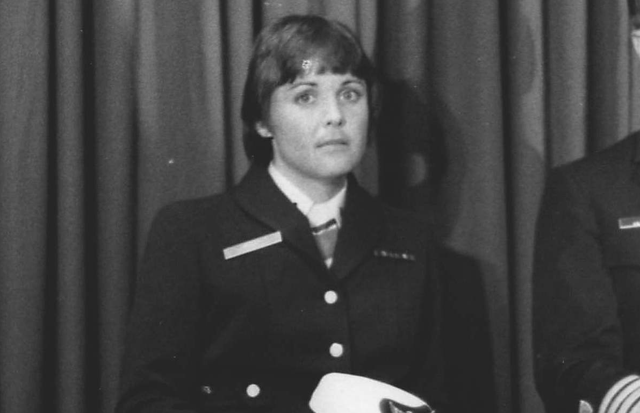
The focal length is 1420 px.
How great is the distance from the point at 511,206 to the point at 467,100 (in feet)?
0.85

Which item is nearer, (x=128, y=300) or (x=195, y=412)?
(x=195, y=412)

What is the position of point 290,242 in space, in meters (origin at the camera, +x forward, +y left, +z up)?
(2.56, 0.05, -0.07)

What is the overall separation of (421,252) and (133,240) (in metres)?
0.66

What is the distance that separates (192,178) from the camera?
2.97 m

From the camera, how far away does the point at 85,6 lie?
9.87 feet

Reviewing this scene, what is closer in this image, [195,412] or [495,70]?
[195,412]

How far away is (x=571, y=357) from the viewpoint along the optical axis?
240cm

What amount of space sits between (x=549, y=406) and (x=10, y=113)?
1239 millimetres

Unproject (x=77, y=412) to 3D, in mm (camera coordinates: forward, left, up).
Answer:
(2917, 496, -422)

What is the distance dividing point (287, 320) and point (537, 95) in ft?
2.90

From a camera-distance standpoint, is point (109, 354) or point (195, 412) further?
point (109, 354)

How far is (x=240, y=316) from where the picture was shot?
8.23 feet

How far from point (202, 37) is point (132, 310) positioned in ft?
2.12

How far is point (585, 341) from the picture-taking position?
242cm

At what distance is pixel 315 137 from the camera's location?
2.60 m

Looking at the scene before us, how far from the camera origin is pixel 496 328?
303 centimetres

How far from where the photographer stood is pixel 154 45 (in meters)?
2.95

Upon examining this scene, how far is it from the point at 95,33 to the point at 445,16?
74 cm

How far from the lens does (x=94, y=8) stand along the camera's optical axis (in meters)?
2.96

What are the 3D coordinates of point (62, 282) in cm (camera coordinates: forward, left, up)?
(291, 53, -15)
